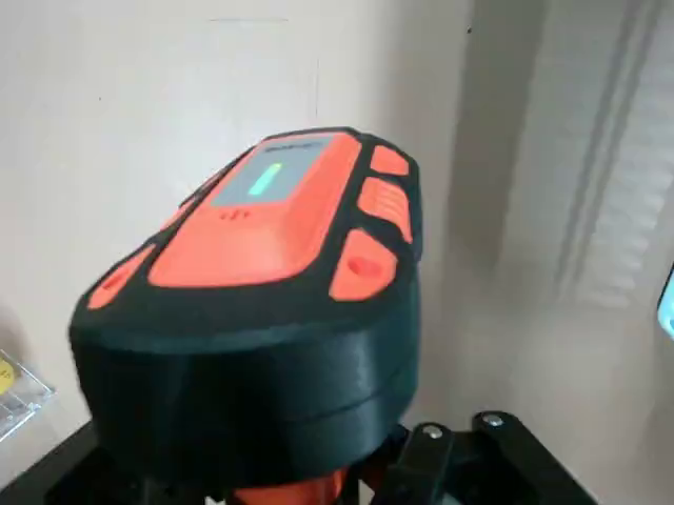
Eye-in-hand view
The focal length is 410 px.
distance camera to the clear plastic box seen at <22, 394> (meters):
0.492
